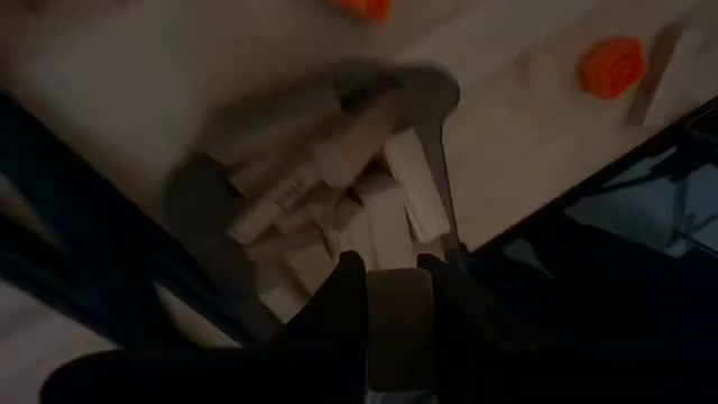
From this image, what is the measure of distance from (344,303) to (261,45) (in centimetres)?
18.3

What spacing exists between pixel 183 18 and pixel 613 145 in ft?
1.168

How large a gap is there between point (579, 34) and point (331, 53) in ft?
0.604

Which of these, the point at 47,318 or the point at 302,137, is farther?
the point at 47,318

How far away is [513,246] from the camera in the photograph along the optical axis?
0.375m

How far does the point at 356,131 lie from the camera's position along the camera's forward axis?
0.185 metres

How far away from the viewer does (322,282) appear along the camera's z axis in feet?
0.777

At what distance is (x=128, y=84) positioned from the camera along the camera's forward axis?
197 millimetres

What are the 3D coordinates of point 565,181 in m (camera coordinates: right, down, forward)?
(0.190, -0.022, 0.336)

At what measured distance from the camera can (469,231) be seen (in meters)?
0.333

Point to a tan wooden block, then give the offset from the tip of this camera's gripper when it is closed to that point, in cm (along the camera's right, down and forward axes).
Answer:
(399, 326), offset (-0.1, 0.8, -2.7)

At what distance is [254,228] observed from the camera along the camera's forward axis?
21.2cm

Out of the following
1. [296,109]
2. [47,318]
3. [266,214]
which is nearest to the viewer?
[296,109]

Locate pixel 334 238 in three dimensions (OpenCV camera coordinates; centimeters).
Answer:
(-1.6, 1.9, 21.5)

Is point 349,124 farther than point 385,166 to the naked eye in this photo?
No

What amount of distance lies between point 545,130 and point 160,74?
281 millimetres

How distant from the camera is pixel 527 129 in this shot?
0.292 m

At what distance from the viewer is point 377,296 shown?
0.083 metres
